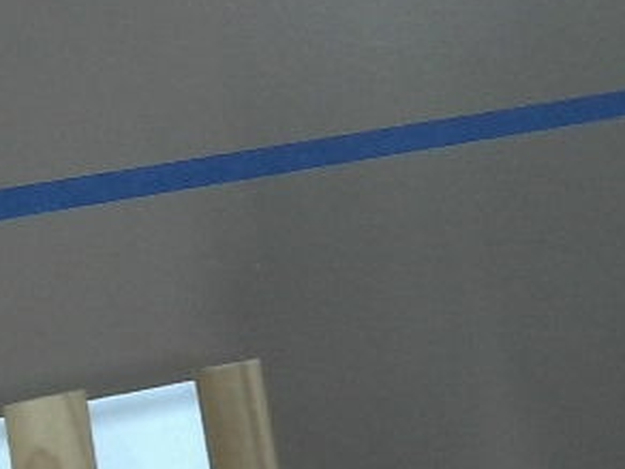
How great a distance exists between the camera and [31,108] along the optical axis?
318 mm

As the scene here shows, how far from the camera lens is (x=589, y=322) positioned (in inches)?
14.41

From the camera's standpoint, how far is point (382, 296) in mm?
344

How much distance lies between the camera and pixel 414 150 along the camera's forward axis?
35.8 cm

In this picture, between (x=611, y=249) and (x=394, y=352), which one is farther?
(x=611, y=249)

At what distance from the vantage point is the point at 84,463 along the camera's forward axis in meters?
0.173

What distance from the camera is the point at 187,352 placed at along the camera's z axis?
0.319 metres

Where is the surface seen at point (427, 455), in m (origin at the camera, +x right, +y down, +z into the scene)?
(0.038, 0.073, 0.338)

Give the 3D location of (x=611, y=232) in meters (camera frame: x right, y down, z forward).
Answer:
(0.109, -0.001, 0.376)

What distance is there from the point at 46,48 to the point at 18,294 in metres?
0.083

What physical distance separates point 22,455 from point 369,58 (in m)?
0.226

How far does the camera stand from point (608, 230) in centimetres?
37.6

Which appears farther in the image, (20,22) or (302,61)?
(302,61)

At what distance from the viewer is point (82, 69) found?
32.6cm

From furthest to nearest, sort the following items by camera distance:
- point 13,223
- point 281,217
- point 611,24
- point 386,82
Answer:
point 611,24
point 386,82
point 281,217
point 13,223

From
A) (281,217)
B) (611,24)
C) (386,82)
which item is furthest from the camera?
(611,24)

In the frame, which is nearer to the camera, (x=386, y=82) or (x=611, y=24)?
(x=386, y=82)

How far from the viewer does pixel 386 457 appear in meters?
0.333

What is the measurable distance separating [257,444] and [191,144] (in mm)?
144

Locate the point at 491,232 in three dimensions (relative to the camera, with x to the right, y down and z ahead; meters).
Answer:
(0.063, -0.001, 0.361)

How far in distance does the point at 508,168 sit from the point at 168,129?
0.125m

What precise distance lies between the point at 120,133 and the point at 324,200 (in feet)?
0.240

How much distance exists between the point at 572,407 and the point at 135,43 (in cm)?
19.6
